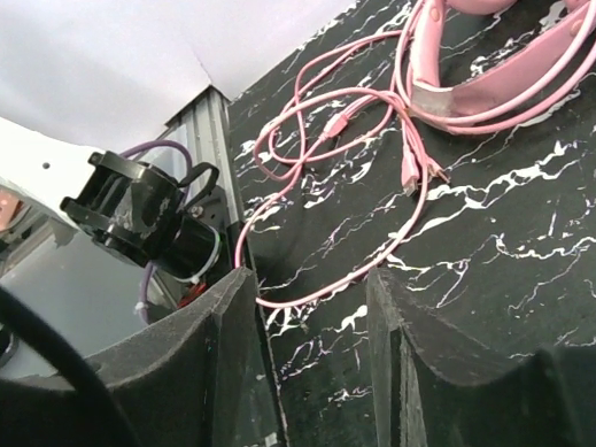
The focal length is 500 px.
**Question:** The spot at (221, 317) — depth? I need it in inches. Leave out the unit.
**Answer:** 4.0

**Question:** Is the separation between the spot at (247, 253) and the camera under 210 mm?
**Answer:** No

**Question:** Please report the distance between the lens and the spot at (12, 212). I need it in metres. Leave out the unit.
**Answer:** 0.924

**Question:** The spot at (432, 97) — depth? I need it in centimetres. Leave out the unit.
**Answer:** 39.3

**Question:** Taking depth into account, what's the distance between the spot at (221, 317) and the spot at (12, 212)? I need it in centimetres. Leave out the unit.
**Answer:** 96.2

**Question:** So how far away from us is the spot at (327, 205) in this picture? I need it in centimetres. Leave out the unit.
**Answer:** 46.8

